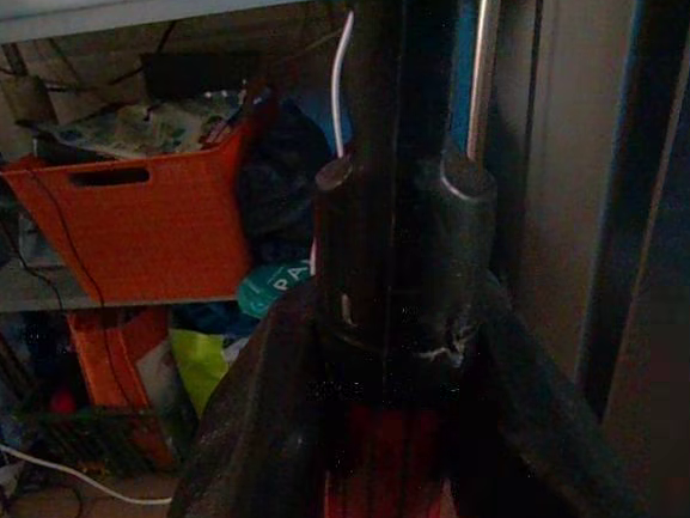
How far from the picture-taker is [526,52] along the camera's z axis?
516 mm

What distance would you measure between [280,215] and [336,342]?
0.54m

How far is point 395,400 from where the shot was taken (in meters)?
0.06

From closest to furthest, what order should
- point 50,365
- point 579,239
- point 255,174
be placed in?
1. point 579,239
2. point 255,174
3. point 50,365

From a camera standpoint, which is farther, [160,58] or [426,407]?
[160,58]

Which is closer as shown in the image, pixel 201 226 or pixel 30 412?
pixel 201 226

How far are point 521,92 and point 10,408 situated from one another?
3.229 ft

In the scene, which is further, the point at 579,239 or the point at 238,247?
the point at 238,247

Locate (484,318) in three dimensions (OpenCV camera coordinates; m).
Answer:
(0.020, 0.008, 0.067)

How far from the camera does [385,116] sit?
0.06m

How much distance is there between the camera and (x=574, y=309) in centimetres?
42.6

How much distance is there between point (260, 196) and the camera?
0.58 meters

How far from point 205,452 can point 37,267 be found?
0.87 meters

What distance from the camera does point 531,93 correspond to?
0.51m

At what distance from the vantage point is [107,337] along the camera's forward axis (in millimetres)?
707

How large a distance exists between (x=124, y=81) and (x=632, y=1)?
2.646ft

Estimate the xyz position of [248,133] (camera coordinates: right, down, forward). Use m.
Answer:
(-0.124, -0.161, 0.613)

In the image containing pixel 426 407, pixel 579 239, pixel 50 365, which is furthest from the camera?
pixel 50 365

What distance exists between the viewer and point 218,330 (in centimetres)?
73.3

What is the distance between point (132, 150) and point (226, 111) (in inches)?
5.49

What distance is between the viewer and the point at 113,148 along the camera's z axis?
610 millimetres

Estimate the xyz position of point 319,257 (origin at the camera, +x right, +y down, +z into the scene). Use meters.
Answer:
(-0.003, 0.000, 0.064)
